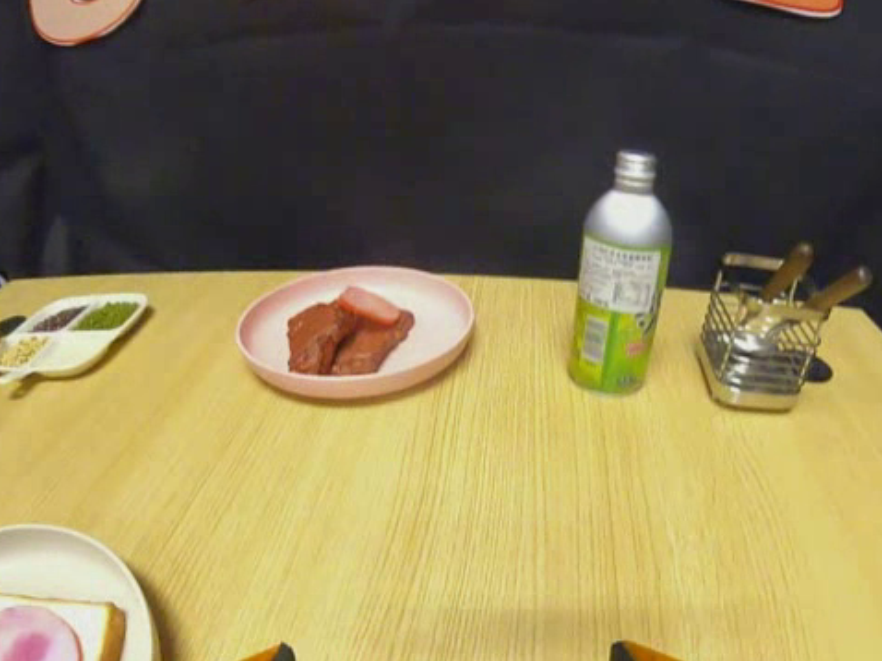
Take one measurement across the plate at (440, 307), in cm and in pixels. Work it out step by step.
Physical size ≈ 20.0 cm
Edge pixels: (239, 343), (472, 322)
Size in pixels = √((472 − 239)² + (343 − 322)²) = 234 px
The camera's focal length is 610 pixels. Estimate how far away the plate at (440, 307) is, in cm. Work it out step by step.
Distance from the camera = focal length × physical size / size in pixels = 610 × 20.0 / 234 = 52.1 cm
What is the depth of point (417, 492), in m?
0.357
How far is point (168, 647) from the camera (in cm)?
26.1
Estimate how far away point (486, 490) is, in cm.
35.4
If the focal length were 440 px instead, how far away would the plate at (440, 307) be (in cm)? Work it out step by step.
Distance from the camera = focal length × physical size / size in pixels = 440 × 20.0 / 234 = 37.6 cm
